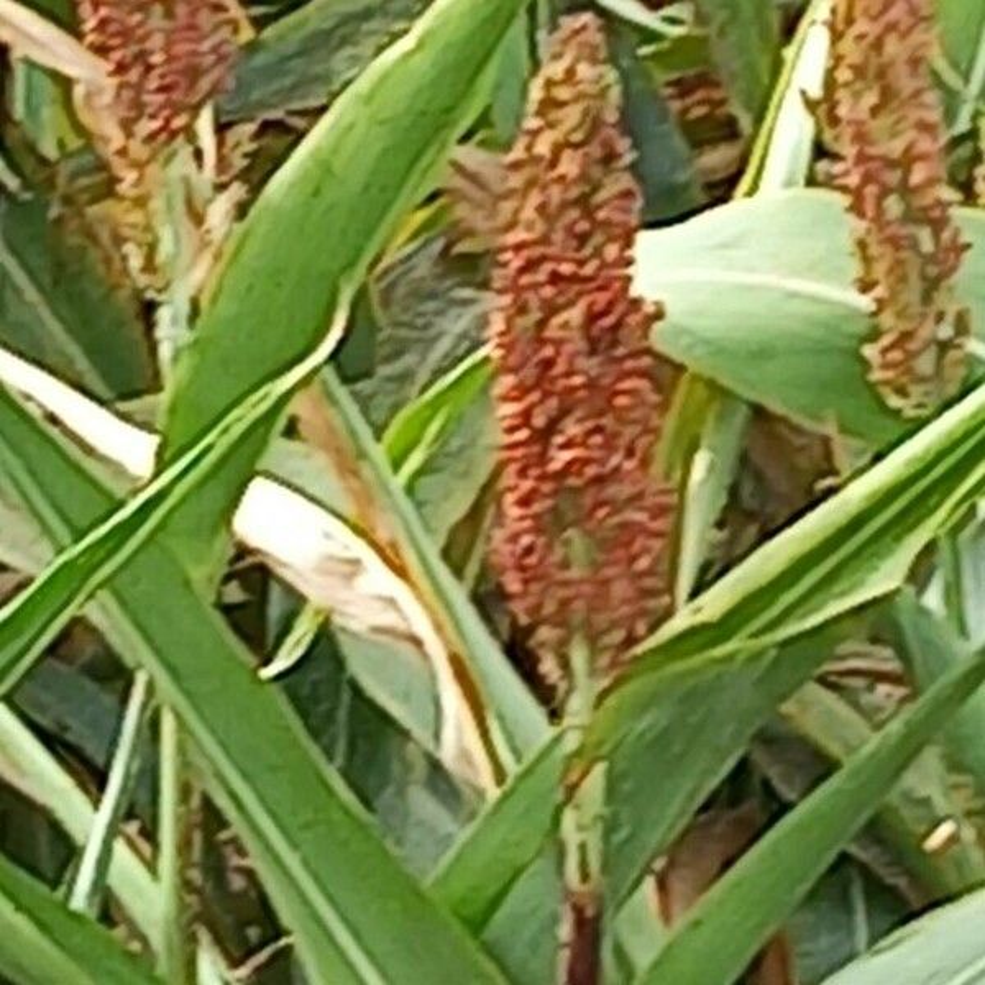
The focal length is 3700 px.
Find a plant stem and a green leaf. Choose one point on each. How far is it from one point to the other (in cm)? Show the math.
Plant stem: at (174, 852), depth ~ 153.0 cm
Green leaf: at (439, 583), depth ~ 154.1 cm
Gap across the image ~ 15.6 cm
Depth gap = 154.1 - 153.0 = 1.1 cm
Total distance = sqrt(gap across the image**2 + depth gap**2) = sqrt(15.6**2 + 1.1**2) = 15.6 cm
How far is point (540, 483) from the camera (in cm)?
130.8
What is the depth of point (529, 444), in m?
1.305
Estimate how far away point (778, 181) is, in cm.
182.0
